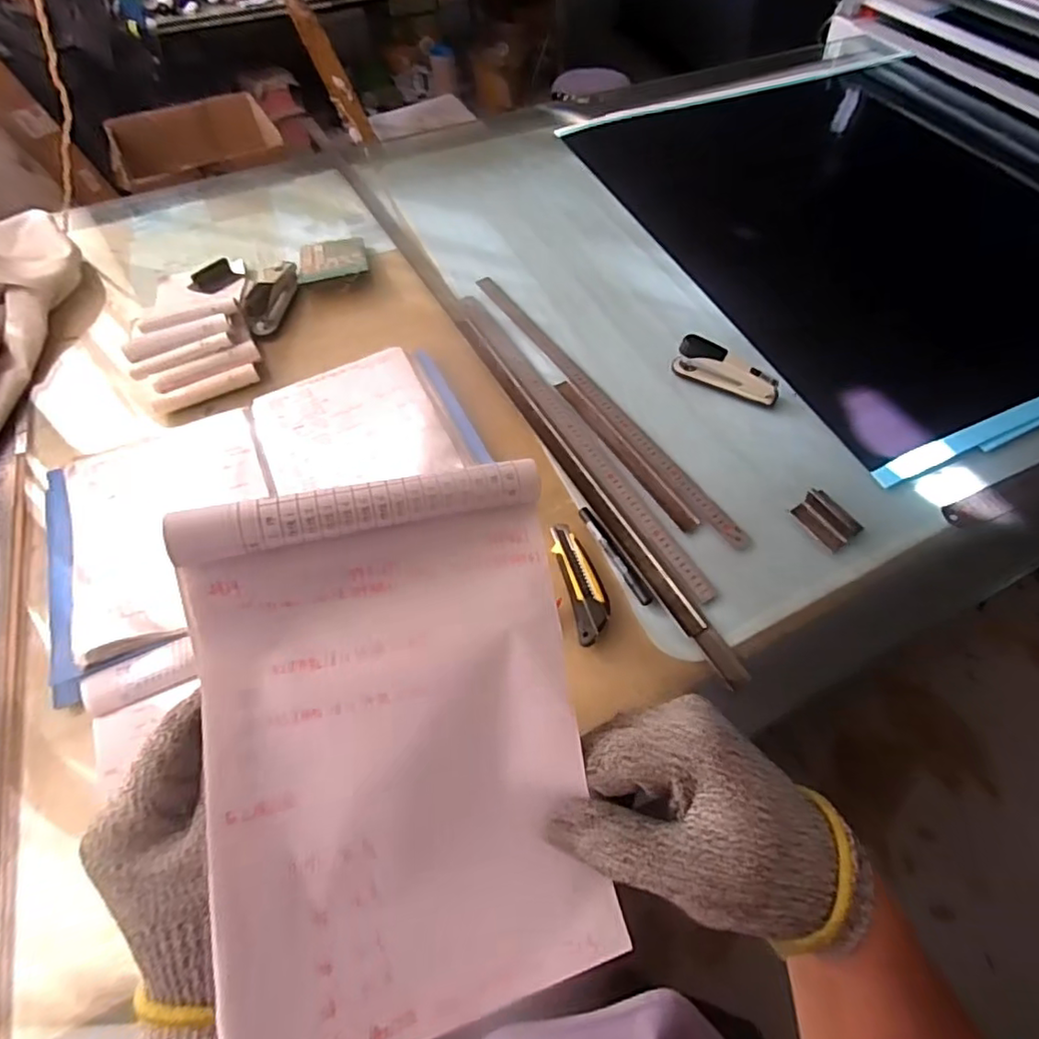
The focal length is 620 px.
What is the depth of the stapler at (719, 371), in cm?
86.7
